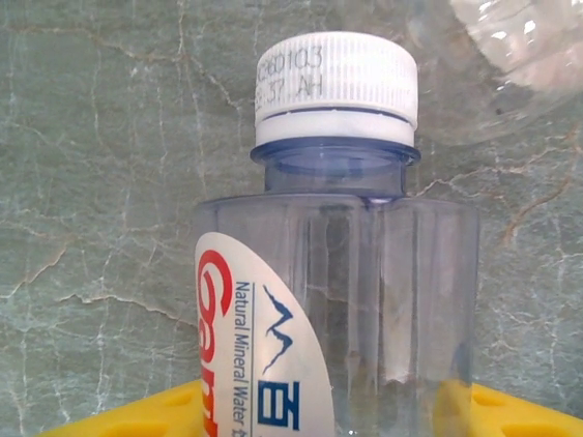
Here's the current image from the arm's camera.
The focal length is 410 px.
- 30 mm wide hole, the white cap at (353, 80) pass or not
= Yep.
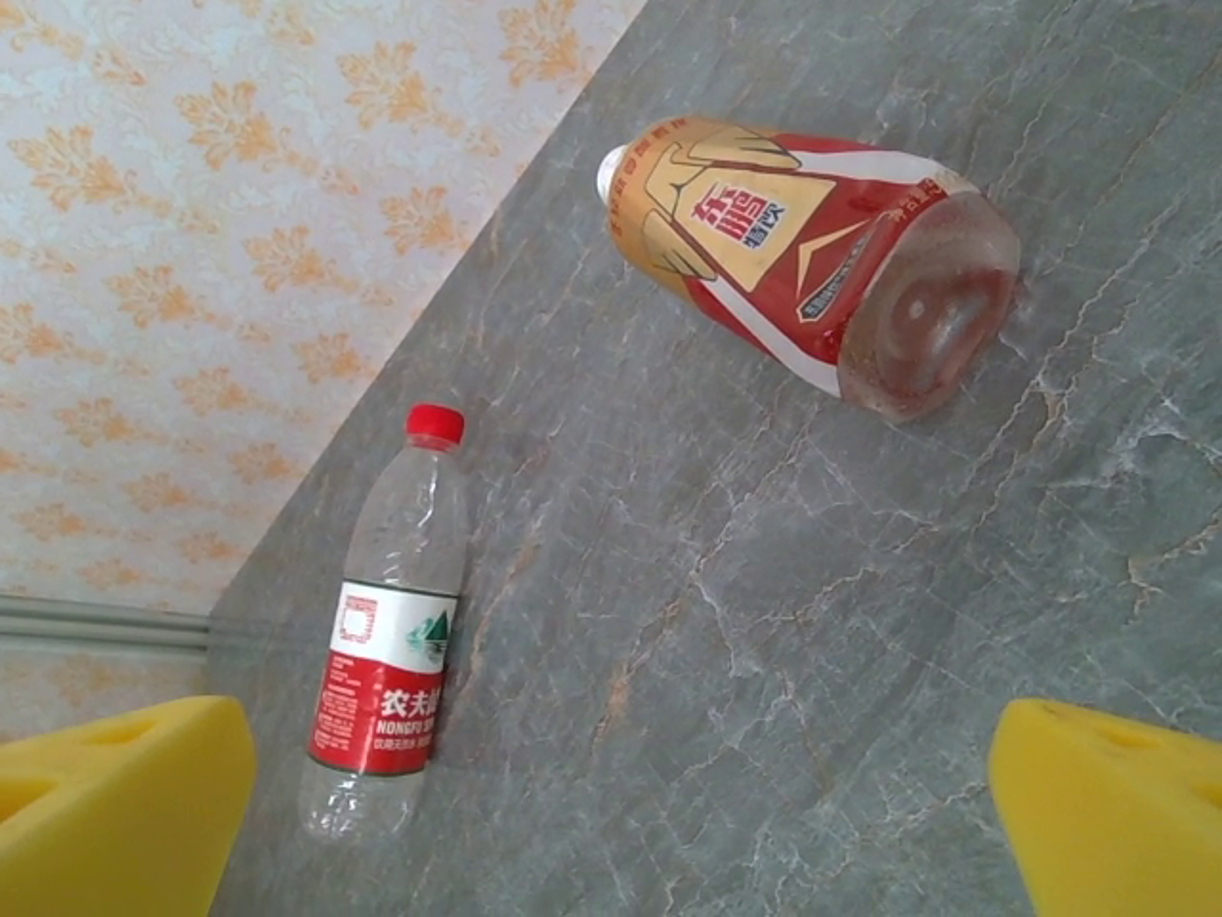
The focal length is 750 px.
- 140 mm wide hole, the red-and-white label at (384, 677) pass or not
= Yep.
